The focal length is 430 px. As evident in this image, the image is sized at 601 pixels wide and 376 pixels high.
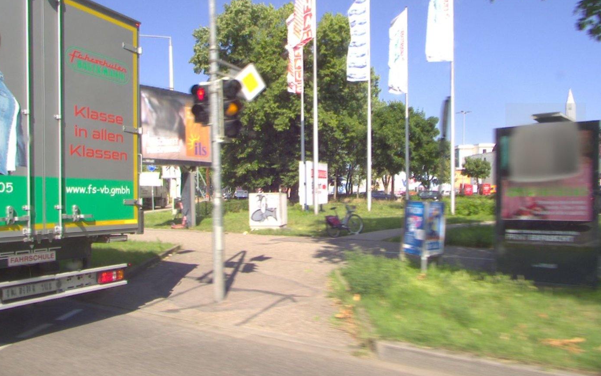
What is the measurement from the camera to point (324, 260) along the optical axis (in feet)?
30.3

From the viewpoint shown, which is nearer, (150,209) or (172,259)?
(150,209)

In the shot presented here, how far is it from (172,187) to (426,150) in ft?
65.1

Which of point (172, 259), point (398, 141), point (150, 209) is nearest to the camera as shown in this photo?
point (150, 209)

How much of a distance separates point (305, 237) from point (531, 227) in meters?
7.24

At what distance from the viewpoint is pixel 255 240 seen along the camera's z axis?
1261 cm

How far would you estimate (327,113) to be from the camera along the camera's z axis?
4121cm

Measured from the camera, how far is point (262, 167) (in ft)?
155

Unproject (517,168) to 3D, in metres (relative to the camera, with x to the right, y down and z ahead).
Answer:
(3.37, -0.28, 6.77)

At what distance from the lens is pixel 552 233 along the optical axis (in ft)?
21.5

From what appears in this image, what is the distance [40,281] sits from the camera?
241 inches

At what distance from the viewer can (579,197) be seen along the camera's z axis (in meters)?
6.38

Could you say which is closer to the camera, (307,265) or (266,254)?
(307,265)

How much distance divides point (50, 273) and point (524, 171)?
23.7 ft

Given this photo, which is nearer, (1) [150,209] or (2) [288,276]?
(1) [150,209]

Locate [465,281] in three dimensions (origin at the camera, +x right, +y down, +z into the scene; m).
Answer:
(2.53, 1.39, 6.60)

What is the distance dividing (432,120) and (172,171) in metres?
21.9

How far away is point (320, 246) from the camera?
11.2 meters

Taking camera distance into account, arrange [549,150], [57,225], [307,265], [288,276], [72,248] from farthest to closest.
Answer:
1. [307,265]
2. [288,276]
3. [549,150]
4. [72,248]
5. [57,225]

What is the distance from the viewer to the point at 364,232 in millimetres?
14353

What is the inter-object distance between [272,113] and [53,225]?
124 feet

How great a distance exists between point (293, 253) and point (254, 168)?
3603 cm

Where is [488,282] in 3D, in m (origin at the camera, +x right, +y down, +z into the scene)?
(2.94, 1.43, 6.77)
